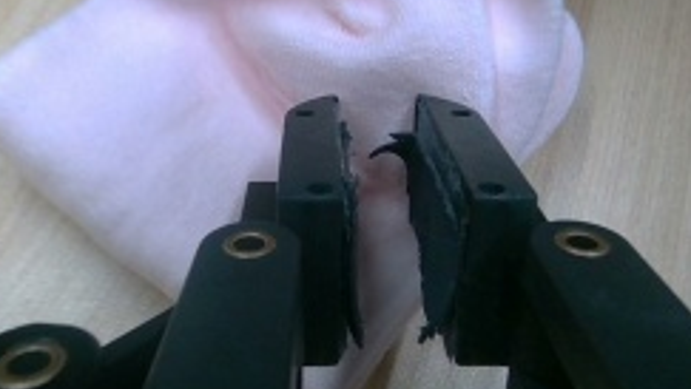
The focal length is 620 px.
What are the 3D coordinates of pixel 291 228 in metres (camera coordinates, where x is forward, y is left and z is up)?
(0.070, 0.006, -0.004)

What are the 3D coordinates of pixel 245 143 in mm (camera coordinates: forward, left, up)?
(101, 16, 9)

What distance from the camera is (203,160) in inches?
3.91

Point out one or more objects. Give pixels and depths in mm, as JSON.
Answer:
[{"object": "soft pink folded cloth", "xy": [328, 61], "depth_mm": 95}]

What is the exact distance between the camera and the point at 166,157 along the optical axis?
98 mm

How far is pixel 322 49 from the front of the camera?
95 mm

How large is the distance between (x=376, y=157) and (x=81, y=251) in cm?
6.1

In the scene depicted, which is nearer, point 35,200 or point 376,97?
point 376,97

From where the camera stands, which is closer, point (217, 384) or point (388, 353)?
point (217, 384)

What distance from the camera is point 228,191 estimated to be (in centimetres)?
9.9

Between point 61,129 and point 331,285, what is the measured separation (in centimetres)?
5.4

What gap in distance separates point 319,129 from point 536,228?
31 millimetres

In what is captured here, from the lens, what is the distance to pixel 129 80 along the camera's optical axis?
99 mm

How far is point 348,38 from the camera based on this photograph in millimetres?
95

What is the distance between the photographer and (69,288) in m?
0.113

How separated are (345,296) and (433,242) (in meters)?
0.015

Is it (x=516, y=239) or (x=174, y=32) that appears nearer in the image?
(x=516, y=239)

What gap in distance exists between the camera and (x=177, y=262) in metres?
0.098
